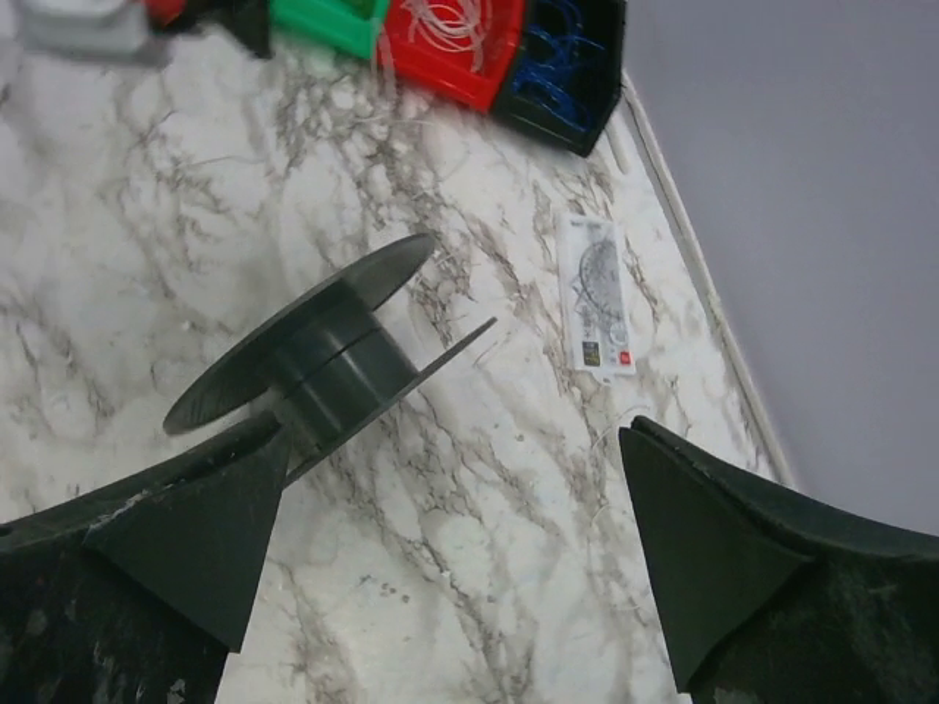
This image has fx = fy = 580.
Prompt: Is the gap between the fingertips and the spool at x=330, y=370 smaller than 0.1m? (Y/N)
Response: N

